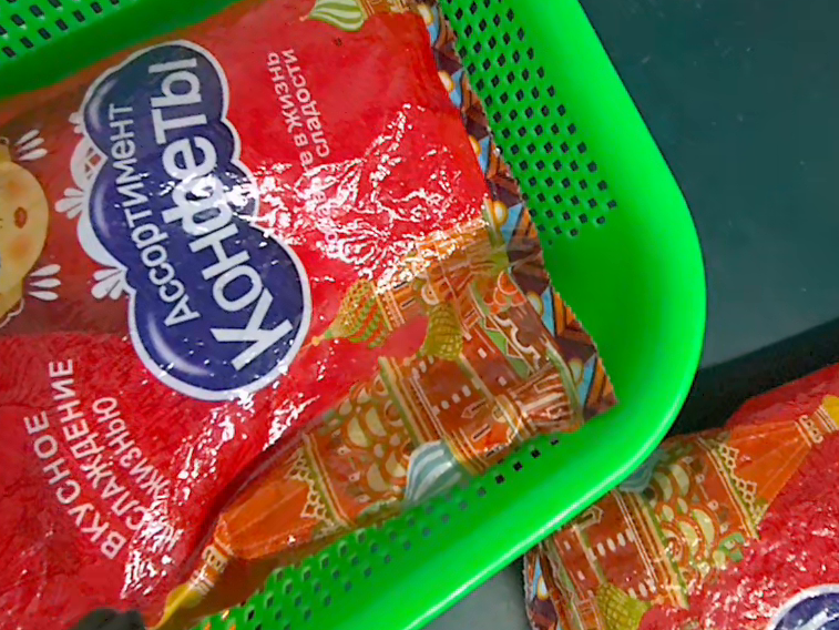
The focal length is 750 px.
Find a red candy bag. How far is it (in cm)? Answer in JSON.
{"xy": [192, 265], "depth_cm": 25.2}
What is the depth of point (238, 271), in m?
0.256
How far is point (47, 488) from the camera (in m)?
0.231
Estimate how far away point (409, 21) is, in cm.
27.7
